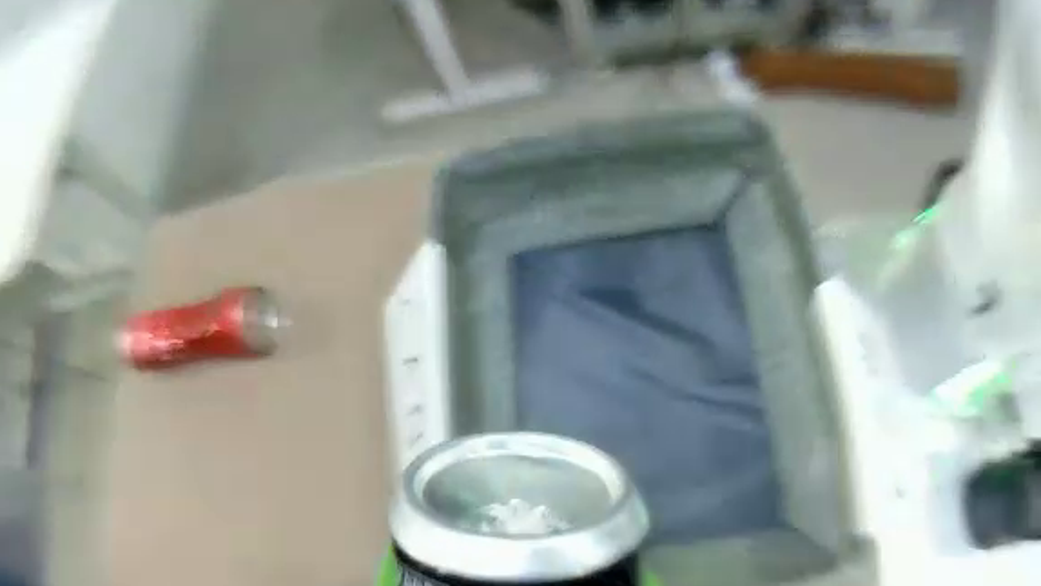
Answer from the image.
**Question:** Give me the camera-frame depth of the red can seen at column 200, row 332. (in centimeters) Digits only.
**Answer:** 49.0

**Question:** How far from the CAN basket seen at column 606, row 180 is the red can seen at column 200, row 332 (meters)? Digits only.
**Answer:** 0.326

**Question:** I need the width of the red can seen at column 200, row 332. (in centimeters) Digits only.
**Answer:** 4.9

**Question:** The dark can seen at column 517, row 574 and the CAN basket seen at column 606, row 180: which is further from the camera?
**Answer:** CAN basket

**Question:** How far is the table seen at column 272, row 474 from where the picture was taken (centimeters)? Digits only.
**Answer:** 47.8

